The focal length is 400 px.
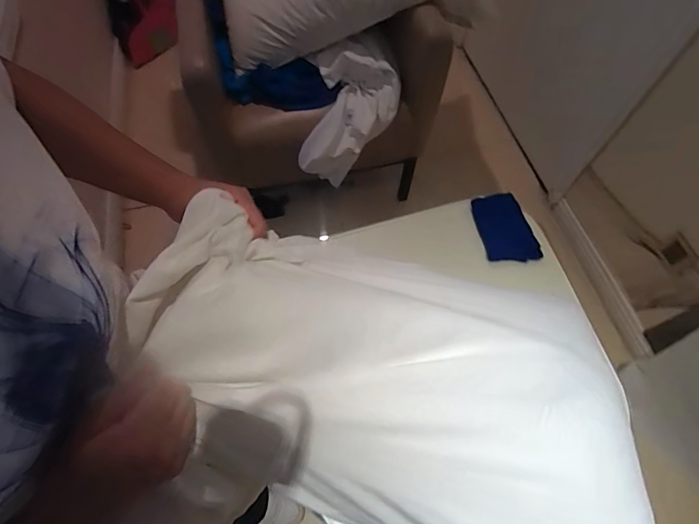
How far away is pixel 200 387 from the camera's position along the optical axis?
315 millimetres

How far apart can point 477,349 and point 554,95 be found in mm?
1323

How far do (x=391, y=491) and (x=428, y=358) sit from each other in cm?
12.0

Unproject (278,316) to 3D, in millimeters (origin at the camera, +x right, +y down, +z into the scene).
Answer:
(-59, 45, 336)

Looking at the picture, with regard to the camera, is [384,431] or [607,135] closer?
[384,431]

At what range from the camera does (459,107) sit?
1.668 meters

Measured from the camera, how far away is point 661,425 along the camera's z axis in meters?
1.096

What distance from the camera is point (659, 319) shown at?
116.3 cm

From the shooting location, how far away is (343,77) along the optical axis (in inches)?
42.95

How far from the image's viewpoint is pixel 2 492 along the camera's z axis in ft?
0.680

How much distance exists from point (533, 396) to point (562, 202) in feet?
4.145

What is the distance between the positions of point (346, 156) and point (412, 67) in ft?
1.038

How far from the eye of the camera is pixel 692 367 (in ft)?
3.345

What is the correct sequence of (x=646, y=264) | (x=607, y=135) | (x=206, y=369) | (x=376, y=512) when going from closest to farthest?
(x=206, y=369) < (x=376, y=512) < (x=646, y=264) < (x=607, y=135)

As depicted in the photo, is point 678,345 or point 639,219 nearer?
point 678,345

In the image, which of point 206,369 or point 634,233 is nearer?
point 206,369

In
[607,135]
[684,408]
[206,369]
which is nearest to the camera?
[206,369]

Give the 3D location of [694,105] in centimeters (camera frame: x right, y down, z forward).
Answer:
(90.5, -41.0, 105.9)

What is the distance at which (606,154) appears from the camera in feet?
4.230

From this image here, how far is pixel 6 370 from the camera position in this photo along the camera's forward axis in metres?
0.207

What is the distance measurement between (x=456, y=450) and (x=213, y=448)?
21.3 centimetres

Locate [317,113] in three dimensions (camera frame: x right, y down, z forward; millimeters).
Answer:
(-87, -403, 1098)

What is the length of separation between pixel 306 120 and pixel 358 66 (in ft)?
0.636
